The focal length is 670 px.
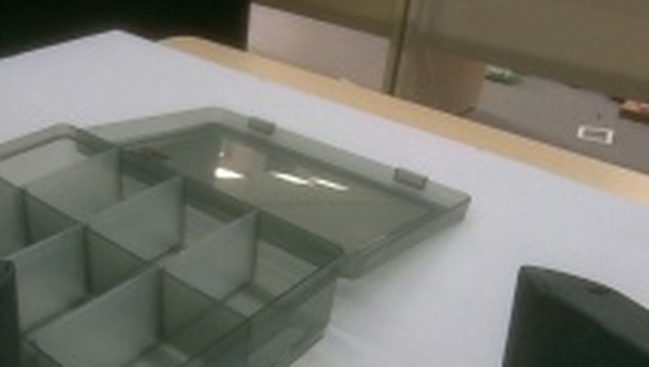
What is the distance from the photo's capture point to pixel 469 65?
86.62 inches

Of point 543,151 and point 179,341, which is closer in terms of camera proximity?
point 179,341

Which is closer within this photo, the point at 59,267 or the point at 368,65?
the point at 59,267

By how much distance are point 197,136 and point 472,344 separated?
0.24 meters

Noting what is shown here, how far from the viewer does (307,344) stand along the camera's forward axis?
286 millimetres

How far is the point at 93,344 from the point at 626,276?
27.5 cm

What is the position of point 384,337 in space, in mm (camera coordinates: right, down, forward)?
(26, 70, 304)

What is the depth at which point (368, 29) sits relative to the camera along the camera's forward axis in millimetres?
1863

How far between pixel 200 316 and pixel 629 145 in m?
2.24

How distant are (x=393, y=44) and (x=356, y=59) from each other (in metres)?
0.64

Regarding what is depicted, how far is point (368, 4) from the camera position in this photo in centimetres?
183.5

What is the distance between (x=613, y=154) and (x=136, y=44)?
1.88m

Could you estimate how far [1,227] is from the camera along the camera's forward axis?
0.30 meters

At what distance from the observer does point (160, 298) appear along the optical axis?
0.27 meters

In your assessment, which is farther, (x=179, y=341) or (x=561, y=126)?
(x=561, y=126)

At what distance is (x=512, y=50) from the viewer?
5.601 feet

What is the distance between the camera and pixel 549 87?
2.65 m

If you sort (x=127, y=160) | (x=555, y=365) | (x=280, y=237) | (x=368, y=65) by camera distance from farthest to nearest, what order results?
1. (x=368, y=65)
2. (x=127, y=160)
3. (x=280, y=237)
4. (x=555, y=365)

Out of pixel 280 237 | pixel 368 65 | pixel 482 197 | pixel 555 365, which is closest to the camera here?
pixel 555 365

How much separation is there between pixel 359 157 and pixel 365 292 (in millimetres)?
149

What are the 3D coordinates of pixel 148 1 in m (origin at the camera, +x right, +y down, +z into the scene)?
(-0.307, -0.316, 1.156)

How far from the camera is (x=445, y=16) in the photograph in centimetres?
175.6

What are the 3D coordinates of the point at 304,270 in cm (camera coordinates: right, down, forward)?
(-1.0, 4.0, 30.6)
